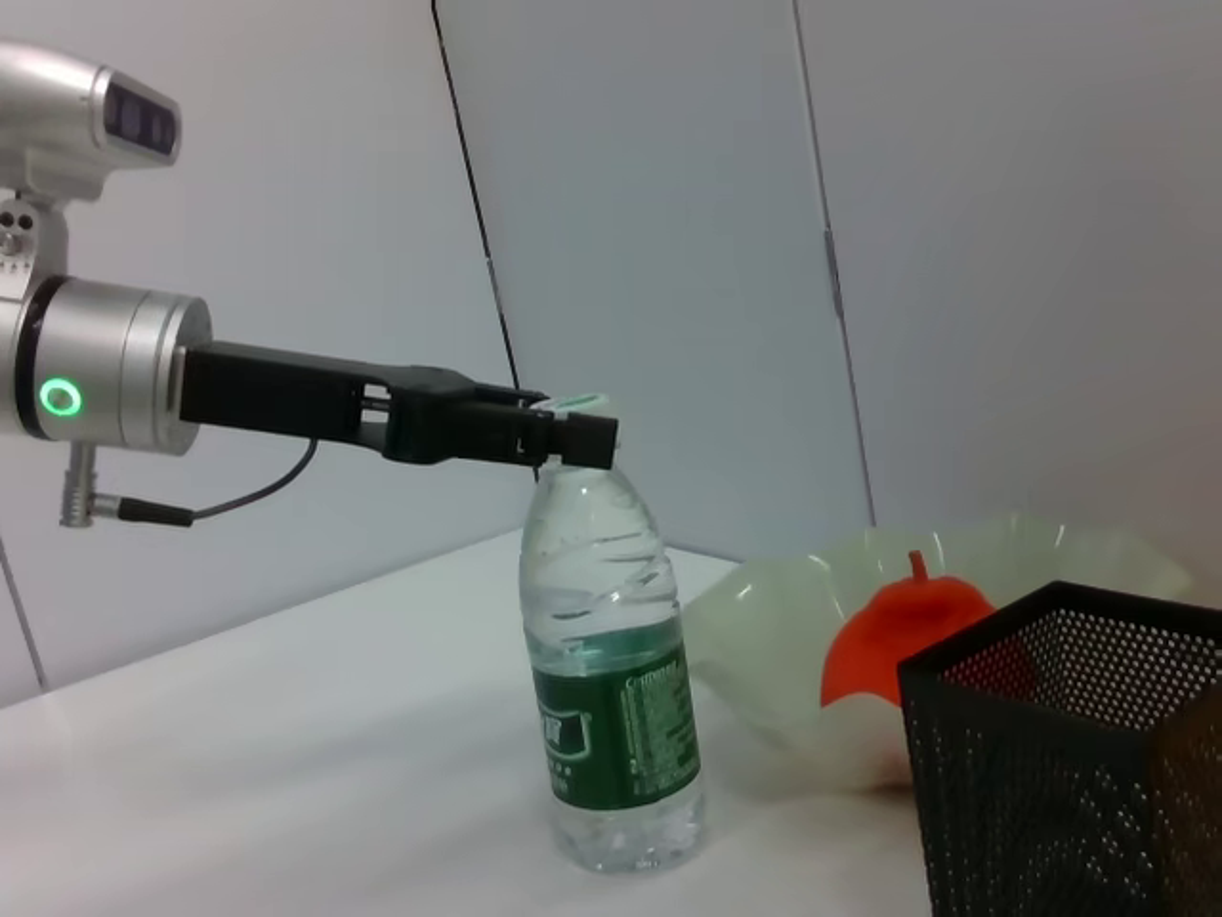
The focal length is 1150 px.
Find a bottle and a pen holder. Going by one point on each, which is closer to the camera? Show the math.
Bottle: at (596, 577), depth ≈ 41.5 cm
Pen holder: at (1062, 721), depth ≈ 27.0 cm
Depths: 27.0 < 41.5
Closer to the camera: pen holder
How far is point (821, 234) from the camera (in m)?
0.625
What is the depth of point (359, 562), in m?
0.924
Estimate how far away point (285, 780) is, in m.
0.587
